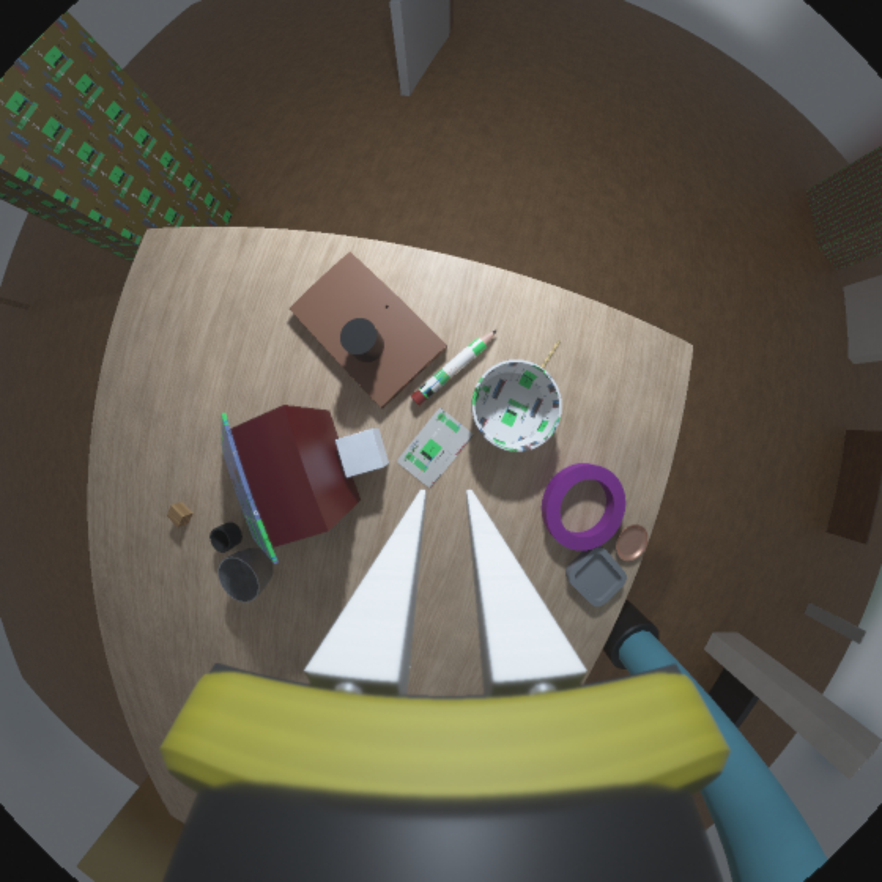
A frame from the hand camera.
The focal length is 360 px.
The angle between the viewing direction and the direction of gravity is 3°.
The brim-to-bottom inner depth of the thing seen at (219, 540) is 3.1 cm.
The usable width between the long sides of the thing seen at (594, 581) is 4.8 cm.
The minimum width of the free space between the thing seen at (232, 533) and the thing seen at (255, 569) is 0.8 cm.
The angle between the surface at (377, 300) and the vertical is 89°.
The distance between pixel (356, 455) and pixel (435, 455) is 9.8 cm.
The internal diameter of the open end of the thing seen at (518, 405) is 9.7 cm.
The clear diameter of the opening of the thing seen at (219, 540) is 3.1 cm.
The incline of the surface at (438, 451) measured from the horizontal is 0°.
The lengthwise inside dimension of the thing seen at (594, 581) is 6.8 cm.
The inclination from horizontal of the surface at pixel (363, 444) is 0°.
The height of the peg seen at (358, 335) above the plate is 5.1 cm.
